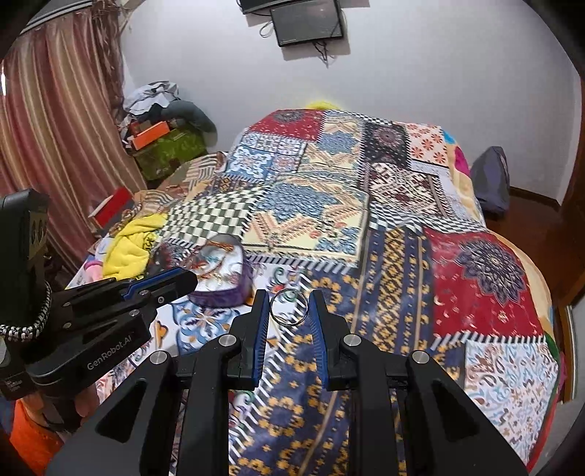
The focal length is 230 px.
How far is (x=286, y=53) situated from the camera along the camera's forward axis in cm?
103.4

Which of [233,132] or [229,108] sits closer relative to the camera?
[229,108]

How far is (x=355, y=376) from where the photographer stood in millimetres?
63

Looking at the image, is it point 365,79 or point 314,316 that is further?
point 365,79

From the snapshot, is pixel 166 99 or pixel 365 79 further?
pixel 166 99

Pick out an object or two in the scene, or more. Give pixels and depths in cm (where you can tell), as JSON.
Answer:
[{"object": "patchwork bedspread", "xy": [402, 256], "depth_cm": 23.8}, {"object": "cluttered green box", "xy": [168, 150], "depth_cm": 136.5}, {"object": "thin silver hoop ring", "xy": [288, 307]}, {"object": "dark bag", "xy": [490, 179]}, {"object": "curtain", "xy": [55, 146]}]

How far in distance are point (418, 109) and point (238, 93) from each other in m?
1.205

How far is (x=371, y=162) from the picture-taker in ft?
1.810

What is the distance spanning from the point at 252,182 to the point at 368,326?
0.471 metres

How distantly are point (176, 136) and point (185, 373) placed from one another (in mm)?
1748

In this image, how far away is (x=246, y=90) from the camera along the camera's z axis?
130.3cm

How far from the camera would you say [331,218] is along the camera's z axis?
0.311 m

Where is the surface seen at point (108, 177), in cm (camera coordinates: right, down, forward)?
(-142.5, -52.5, 135.1)

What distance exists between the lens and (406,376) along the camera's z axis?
0.060m

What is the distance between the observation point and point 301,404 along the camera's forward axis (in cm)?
17.0

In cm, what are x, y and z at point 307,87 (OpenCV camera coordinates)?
(14.0, -97.5, 118.2)

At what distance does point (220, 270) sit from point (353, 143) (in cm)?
53.6

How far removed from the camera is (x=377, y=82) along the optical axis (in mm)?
1005
